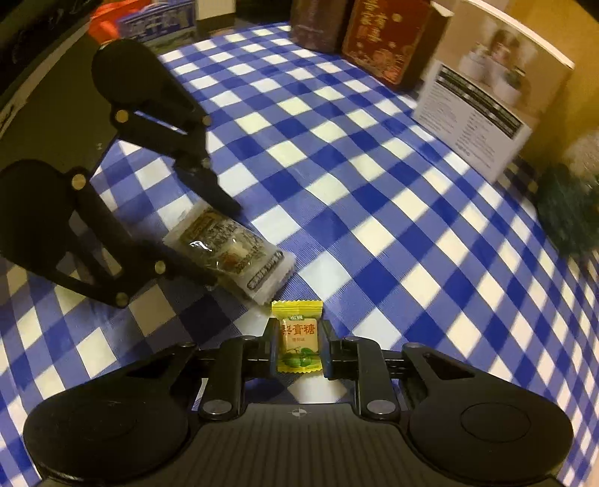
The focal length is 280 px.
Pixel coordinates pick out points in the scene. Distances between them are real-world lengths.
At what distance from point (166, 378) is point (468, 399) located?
3.09 inches

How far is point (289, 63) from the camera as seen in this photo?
318 millimetres

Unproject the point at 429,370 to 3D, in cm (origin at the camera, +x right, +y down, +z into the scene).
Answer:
(3.8, 3.2, 7.0)

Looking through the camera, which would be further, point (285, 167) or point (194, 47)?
point (194, 47)

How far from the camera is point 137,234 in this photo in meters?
0.187

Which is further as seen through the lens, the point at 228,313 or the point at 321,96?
the point at 321,96

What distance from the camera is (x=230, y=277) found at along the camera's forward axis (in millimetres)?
167

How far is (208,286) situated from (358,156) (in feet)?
0.592

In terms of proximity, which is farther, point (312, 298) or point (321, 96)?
point (321, 96)

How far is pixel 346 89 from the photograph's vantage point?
11.97 inches

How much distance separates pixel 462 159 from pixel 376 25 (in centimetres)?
21.2

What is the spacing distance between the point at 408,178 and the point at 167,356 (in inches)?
9.82

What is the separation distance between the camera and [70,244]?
0.089 meters

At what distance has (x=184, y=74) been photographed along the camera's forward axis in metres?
0.282

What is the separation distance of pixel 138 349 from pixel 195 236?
8.4cm

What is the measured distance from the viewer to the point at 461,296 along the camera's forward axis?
0.198 meters

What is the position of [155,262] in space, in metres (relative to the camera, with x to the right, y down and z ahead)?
(-0.073, 0.002, 0.131)

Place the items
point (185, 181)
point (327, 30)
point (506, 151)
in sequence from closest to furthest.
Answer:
1. point (185, 181)
2. point (506, 151)
3. point (327, 30)

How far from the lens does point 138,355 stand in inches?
6.00

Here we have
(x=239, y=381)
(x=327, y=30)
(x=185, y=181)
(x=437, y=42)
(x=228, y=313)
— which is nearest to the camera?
(x=239, y=381)

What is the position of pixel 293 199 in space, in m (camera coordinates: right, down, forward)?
(-0.003, -0.047, 0.219)

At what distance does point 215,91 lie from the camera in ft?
0.886

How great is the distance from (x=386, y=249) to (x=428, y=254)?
38 mm
